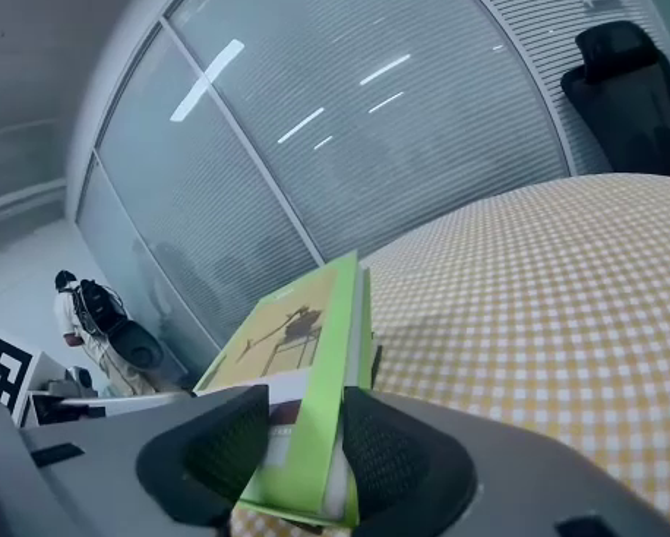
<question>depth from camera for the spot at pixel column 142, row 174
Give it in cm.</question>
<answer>100.7 centimeters</answer>
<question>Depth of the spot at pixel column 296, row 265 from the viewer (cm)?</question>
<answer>102.2 centimeters</answer>
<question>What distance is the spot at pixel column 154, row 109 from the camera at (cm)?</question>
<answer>82.8 centimeters</answer>
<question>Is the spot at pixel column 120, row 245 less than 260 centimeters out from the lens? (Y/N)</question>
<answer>Y</answer>
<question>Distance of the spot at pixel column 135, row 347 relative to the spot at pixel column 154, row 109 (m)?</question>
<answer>1.586 meters</answer>
